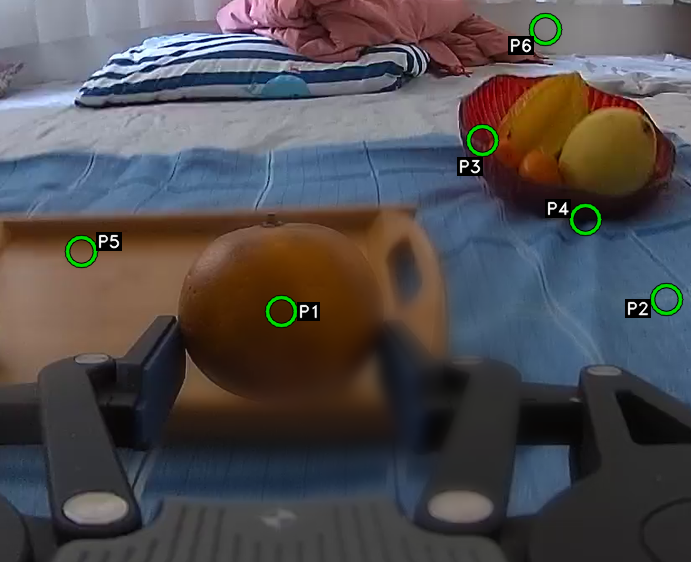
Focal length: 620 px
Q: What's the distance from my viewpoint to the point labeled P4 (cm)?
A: 49.2 cm.
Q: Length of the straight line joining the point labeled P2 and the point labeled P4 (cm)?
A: 14.6 cm.
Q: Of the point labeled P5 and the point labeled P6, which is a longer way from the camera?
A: The point labeled P6.
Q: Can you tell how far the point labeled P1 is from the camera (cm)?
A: 12.5 cm.
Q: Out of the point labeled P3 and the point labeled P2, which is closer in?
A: The point labeled P2.
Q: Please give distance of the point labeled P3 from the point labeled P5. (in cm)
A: 36.9 cm.
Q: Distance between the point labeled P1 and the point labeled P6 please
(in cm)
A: 172.8 cm.
